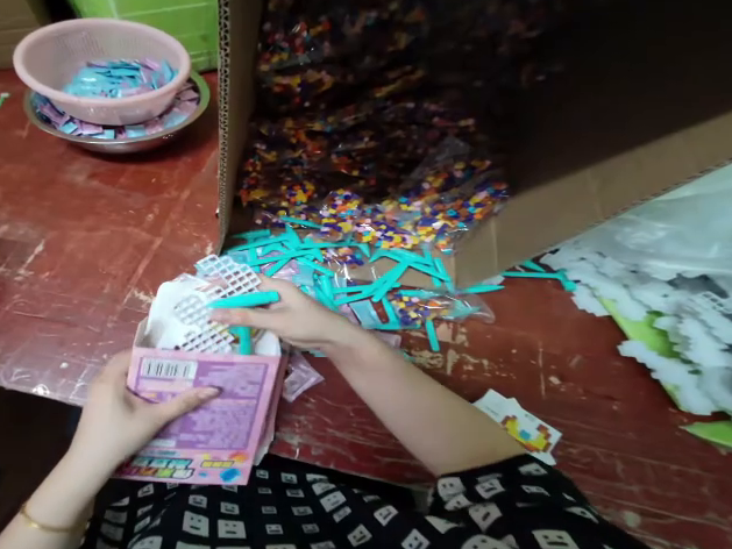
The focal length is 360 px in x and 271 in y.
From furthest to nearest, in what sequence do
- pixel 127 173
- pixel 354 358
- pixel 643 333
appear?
pixel 643 333
pixel 127 173
pixel 354 358

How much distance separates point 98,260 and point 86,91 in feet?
1.271

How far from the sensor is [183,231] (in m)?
0.500

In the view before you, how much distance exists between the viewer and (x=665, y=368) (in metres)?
0.601

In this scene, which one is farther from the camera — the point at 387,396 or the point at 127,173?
the point at 127,173

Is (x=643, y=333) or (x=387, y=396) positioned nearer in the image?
(x=387, y=396)

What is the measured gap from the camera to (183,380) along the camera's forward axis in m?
0.276

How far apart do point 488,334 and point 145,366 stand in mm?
459

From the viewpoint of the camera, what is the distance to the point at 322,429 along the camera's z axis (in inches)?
16.99

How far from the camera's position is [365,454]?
436 mm

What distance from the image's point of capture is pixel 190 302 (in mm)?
273

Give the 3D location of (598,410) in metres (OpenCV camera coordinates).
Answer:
(0.264, 0.224, 0.575)

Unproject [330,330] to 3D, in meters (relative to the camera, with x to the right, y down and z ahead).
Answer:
(-0.031, 0.062, 0.307)

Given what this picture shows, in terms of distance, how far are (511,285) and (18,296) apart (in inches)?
27.96

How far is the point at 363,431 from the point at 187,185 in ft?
1.759

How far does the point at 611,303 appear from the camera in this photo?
2.120 ft

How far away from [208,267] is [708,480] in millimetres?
647

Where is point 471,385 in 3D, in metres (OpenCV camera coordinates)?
(0.119, 0.187, 0.530)

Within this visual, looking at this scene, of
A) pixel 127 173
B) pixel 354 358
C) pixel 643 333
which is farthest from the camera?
pixel 643 333

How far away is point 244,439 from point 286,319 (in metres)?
0.166

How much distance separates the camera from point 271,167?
551mm

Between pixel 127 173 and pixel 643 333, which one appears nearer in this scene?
pixel 127 173

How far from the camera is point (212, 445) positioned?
0.998 feet
